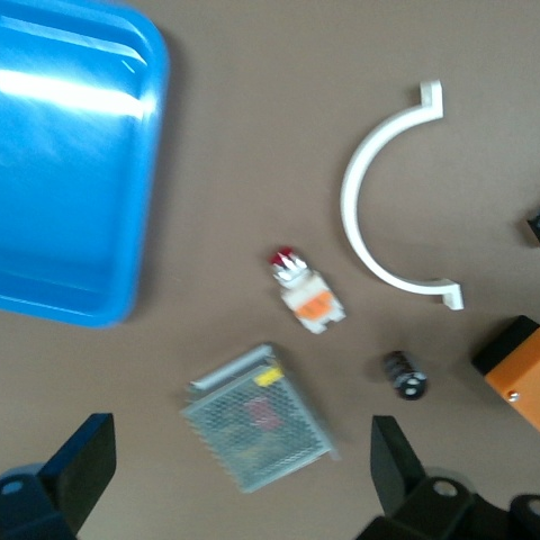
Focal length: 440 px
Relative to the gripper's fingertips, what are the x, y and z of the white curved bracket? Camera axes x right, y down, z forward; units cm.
(14.0, -19.4, 18.7)
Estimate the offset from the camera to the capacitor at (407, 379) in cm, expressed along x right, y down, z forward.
(12.3, 9.3, 38.8)
